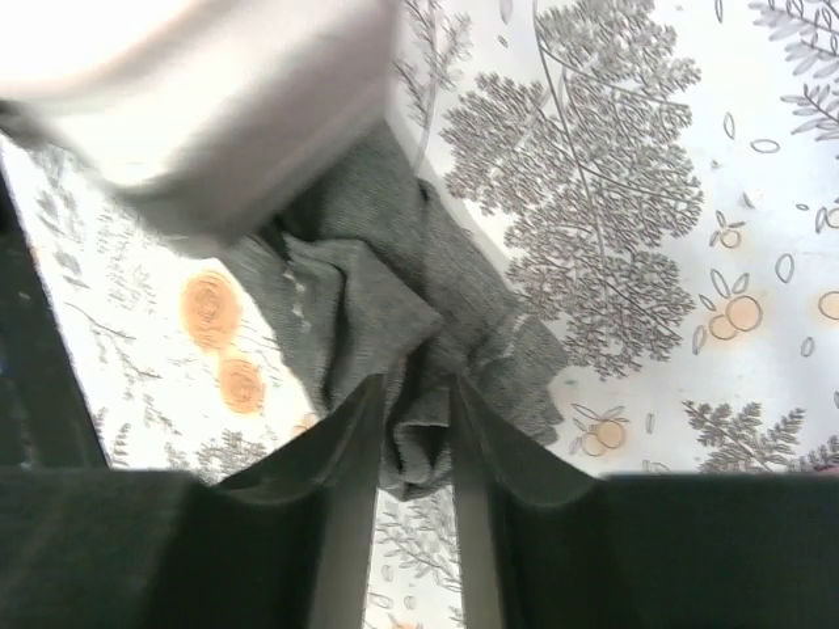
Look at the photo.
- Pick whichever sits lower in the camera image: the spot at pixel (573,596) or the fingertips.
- the spot at pixel (573,596)
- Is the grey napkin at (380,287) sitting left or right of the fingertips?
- left
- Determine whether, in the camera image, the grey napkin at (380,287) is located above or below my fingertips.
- above
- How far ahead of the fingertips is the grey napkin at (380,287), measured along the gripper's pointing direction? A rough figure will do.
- 0.05 m
